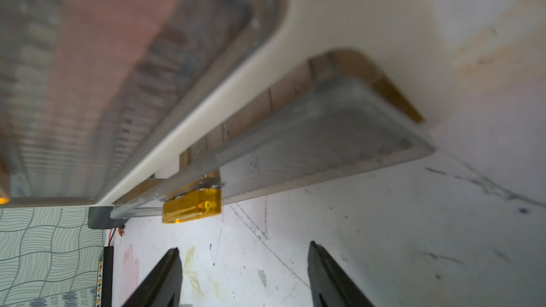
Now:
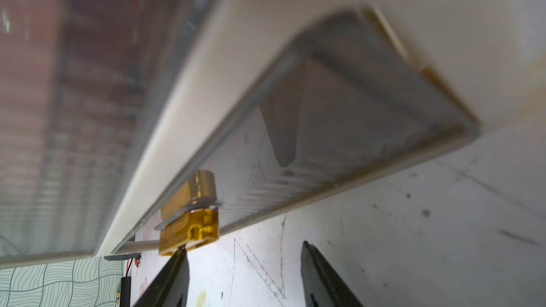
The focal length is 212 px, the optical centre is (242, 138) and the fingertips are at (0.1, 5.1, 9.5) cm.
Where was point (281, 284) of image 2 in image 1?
[265, 228]
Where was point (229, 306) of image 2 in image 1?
[217, 254]
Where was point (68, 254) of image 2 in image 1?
[74, 201]
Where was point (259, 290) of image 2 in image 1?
[245, 236]
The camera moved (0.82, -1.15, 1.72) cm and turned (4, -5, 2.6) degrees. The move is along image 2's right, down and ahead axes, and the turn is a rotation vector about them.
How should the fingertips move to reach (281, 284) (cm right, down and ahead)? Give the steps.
Same point in image 1: (265, 228)
Lens distortion: small
With the camera's turn undone = (265, 228) rotated by (-4, 5, -2.6) degrees = (290, 246)
Shift in y = 246 - 284 = -38 px
Pixels from centre = 246 - 138 = 108 px
Depth = (focal length * move down - pixels from centre * move ahead) / shift = (212 * (-1.15) - 108 * 1.72) / (-38) = (-243.8 - 185.76) / (-38) = -429.56 / (-38) = 11.3 cm
Right of the camera: about 2.1 cm
Down from the camera: about 7.3 cm
From the fingertips = (right, down, depth) - fingertips = (2.1, 7.3, 11.3) - (0.1, 5.1, 9.5) = (2.0, 2.2, 1.8) cm
Between the fingers? no
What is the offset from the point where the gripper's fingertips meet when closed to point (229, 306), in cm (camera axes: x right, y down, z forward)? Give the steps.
Same point in image 1: (217, 254)
Lens distortion: small
With the camera's turn undone = (217, 254) rotated by (-4, 5, -2.6) degrees = (241, 274)
Shift in y = 274 - 306 = -32 px
Pixels from centre = 274 - 138 = 136 px
Depth = (focal length * move down - pixels from centre * move ahead) / shift = (212 * (-1.15) - 136 * 1.72) / (-32) = (-243.8 - 233.92) / (-32) = -477.72 / (-32) = 14.9 cm
Right of the camera: about -0.9 cm
Down from the camera: about 11.0 cm
From the fingertips = (right, down, depth) - fingertips = (-0.9, 11.0, 14.9) - (0.1, 5.1, 9.5) = (-1.0, 5.9, 5.4) cm
Between the fingers? no
